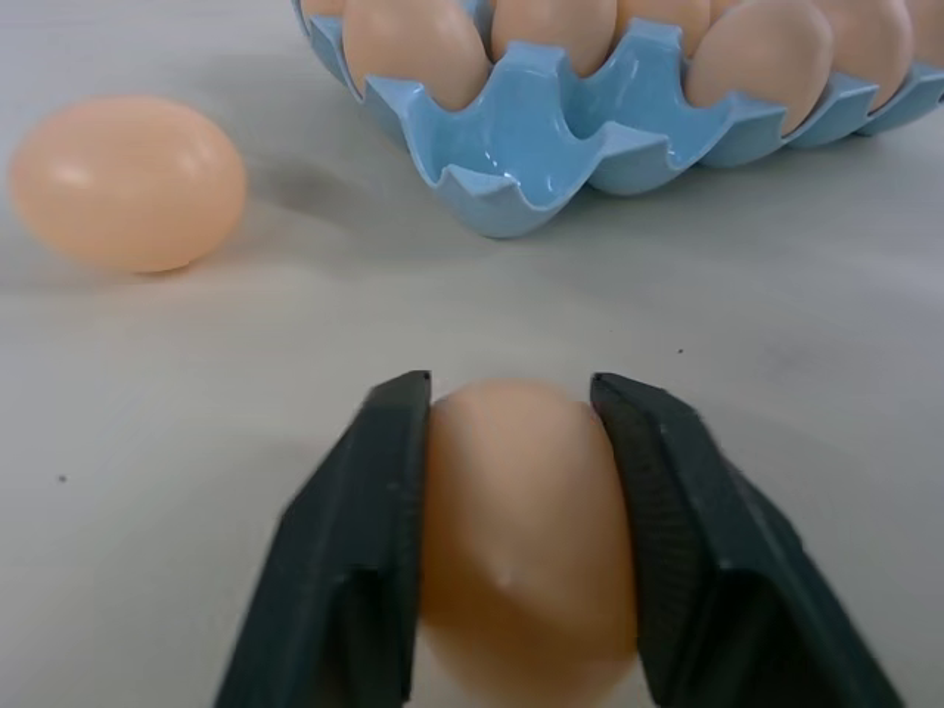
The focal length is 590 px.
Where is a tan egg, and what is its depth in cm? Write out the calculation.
Position in the image: (129, 183)
Endpoints: (127, 98), (127, 270)
Size in the image = 270 - 98 = 172 px
Real size ~ 3.8 cm
Depth = focal length * real size / size in the image = 590 * 3.8 / 172 = 13.0 cm
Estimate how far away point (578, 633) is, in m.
0.071
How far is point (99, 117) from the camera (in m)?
0.123
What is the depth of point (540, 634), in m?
0.071
